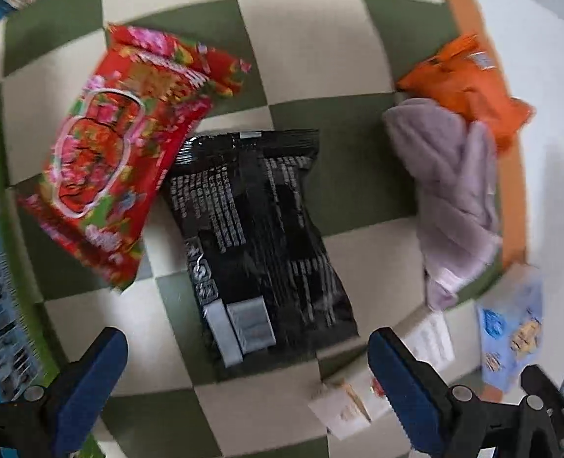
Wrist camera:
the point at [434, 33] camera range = 0.137 metres.
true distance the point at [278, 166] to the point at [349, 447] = 0.189 metres.
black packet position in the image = [261, 242]
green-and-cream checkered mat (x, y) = [243, 413]
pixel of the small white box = [360, 386]
